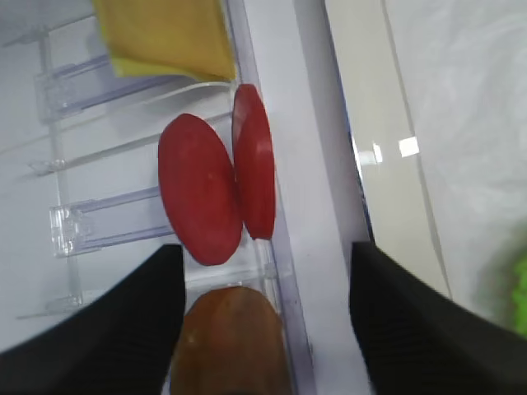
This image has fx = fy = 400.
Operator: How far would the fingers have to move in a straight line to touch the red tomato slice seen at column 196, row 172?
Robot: ~4.2 in
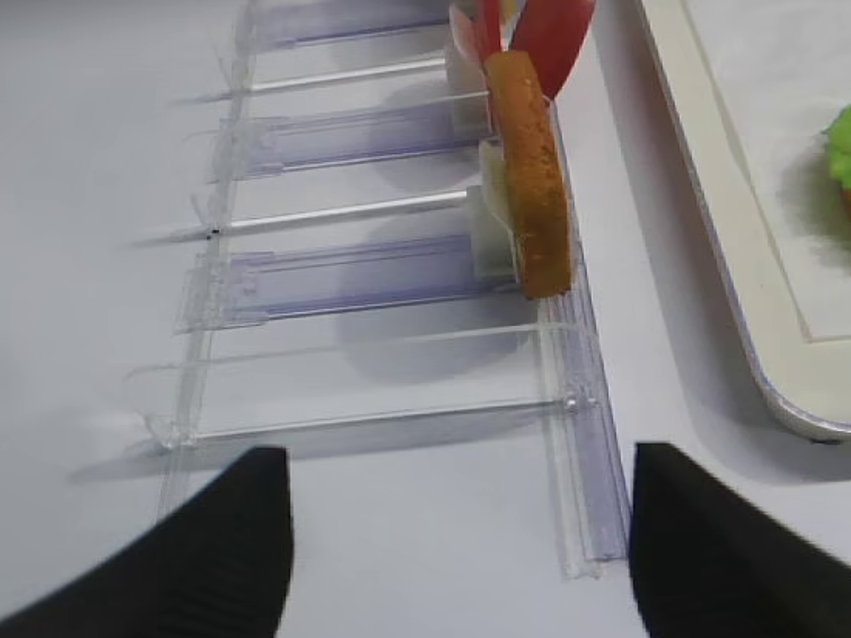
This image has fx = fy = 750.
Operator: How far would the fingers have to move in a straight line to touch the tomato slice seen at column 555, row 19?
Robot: ~11.5 in
